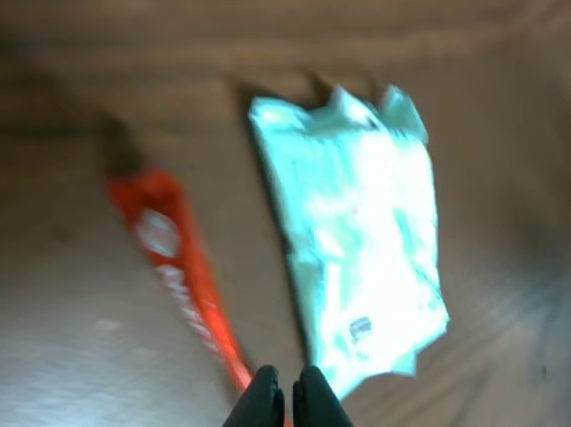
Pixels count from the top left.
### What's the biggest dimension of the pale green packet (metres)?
About 0.131 metres.

